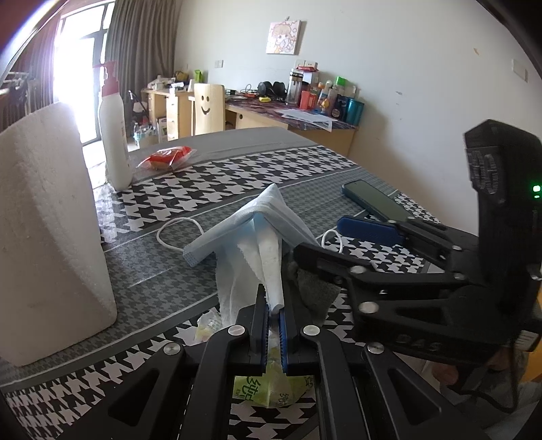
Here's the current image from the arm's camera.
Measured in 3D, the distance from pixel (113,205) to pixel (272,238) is 0.24 m.
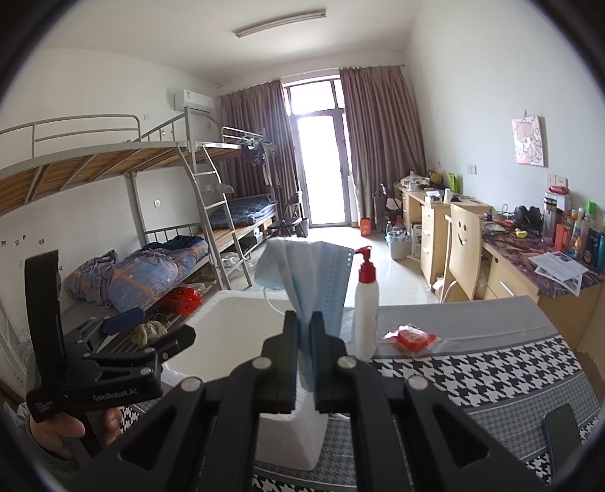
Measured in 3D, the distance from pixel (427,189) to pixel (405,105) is 1.72 m.
